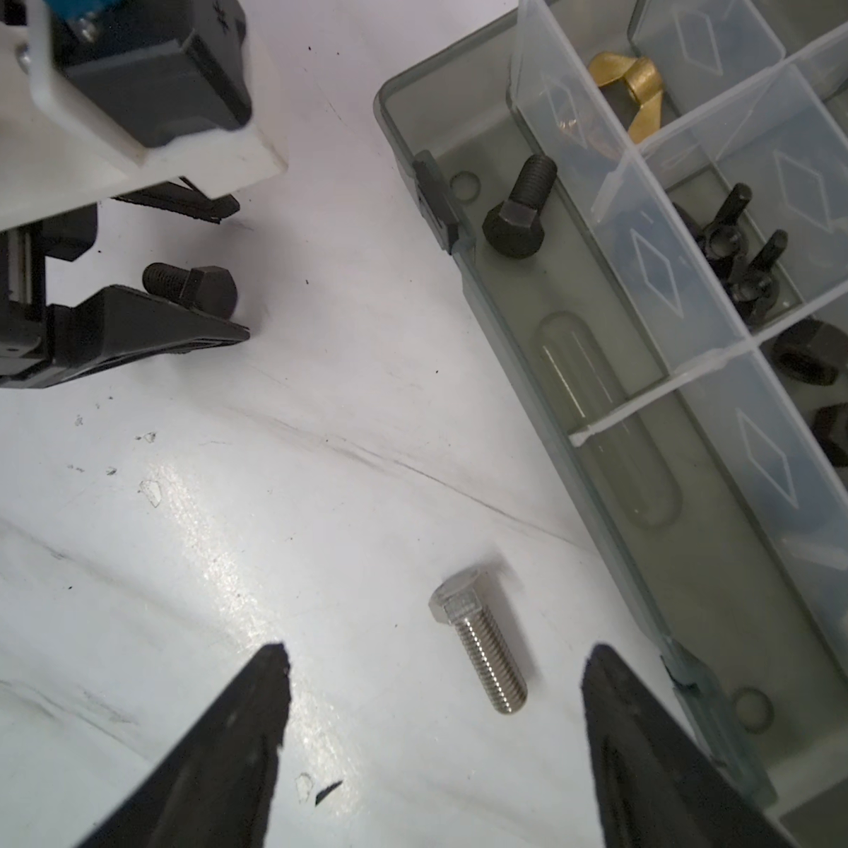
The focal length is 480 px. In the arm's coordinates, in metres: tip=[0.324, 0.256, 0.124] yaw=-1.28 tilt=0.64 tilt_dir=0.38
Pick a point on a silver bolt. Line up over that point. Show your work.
Silver bolt: pixel (479, 647)
Where the gripper would land: (454, 598)
Gap right in the picture ≈ 0.010 m
Gap up in the picture ≈ -0.018 m
Picture right, in the arm's axes = (cos(yaw), sin(yaw)) = (cos(-1.28), sin(-1.28)) = (0.287, -0.958)
Picture up, in the arm's axes = (-sin(yaw), cos(yaw)) = (0.958, 0.287)
Move = gap right · picture right + gap up · picture up = 0.010 · (0.287, -0.958) + (-0.018) · (0.958, 0.287) = (-0.014, -0.015) m
Target = tip + move = (0.324, 0.256) + (-0.014, -0.015) = (0.310, 0.241) m
Length of the move = √((-0.014)² + (-0.015)²) = 0.021 m
Lined up already (within 0.02 m)? 0.021 ≥ 0.02, so no
